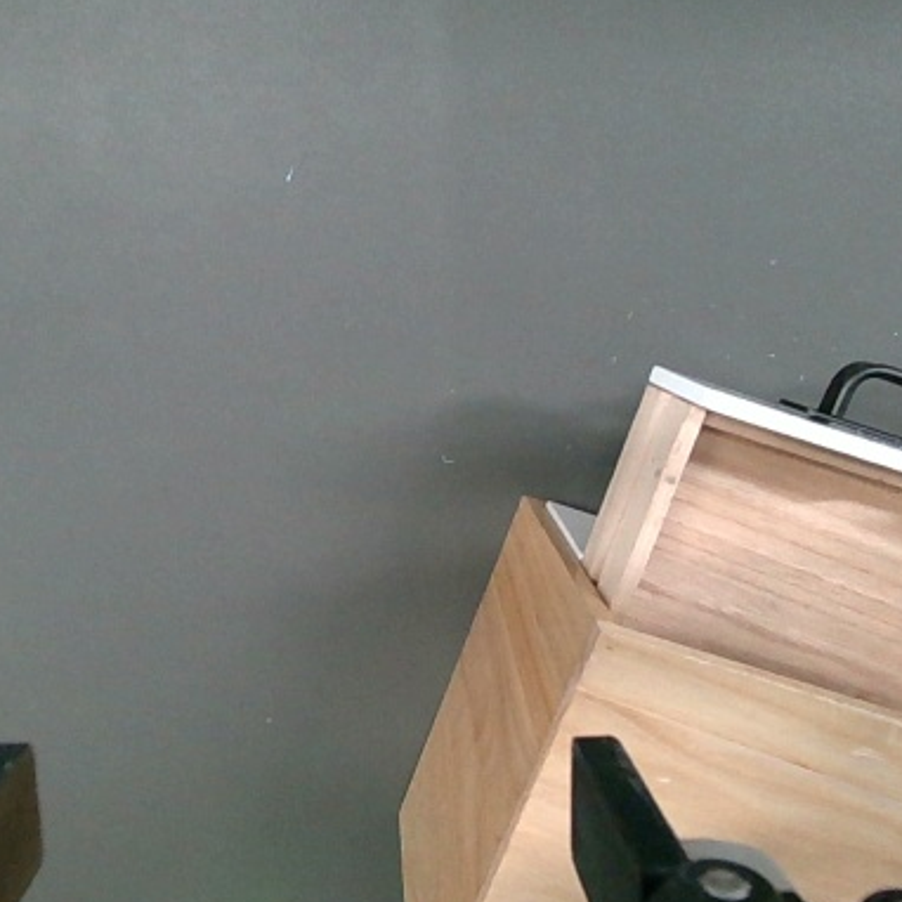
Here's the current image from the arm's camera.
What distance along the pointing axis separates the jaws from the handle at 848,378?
29.1cm
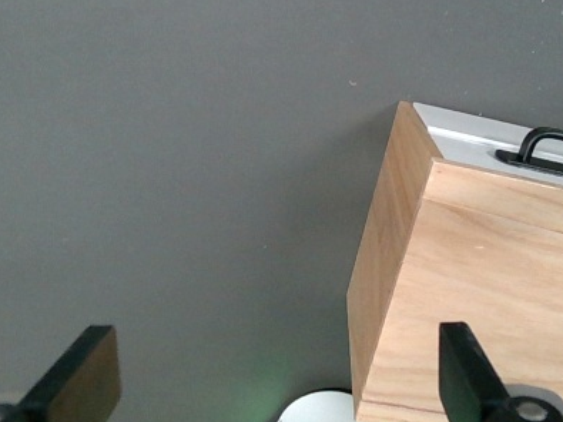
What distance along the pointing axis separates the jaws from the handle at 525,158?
30.5cm
